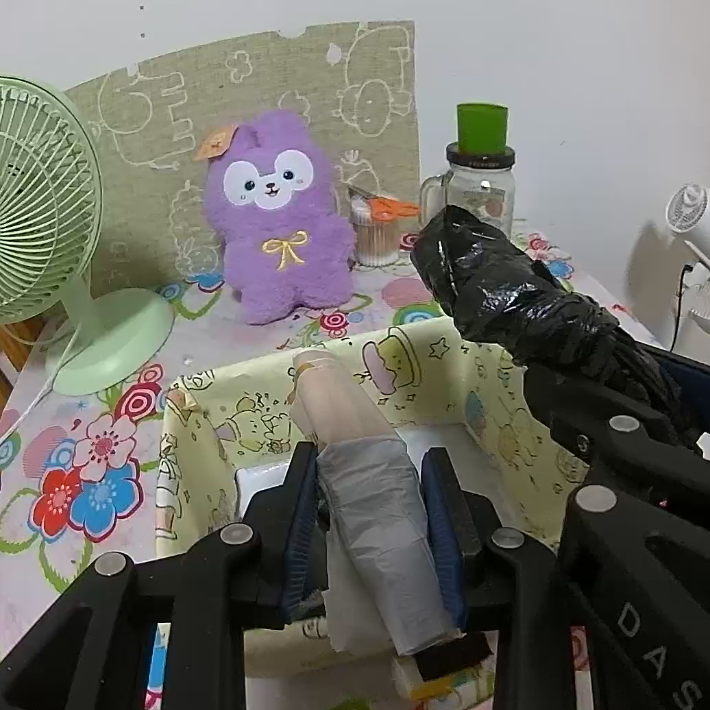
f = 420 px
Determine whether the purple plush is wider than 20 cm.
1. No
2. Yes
1.

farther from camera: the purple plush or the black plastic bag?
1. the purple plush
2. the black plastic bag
1.

